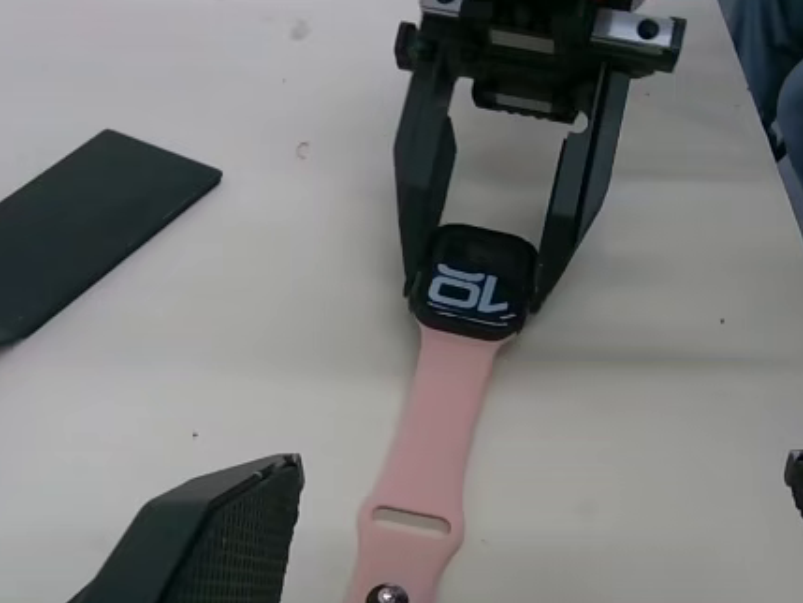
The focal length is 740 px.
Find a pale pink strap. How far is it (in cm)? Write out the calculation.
Location: (399, 566)
Edges: (377, 482), (461, 499)
Span in pixels = √((461 − 377)² + (499 − 482)²) = 86 px
Actual span ≈ 2.3 cm
Depth = focal length × actual span / span in pixels = 740 × 2.3 / 86 = 19.8 cm
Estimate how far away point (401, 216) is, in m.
0.221
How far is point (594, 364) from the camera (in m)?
0.218
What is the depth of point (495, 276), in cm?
22.2
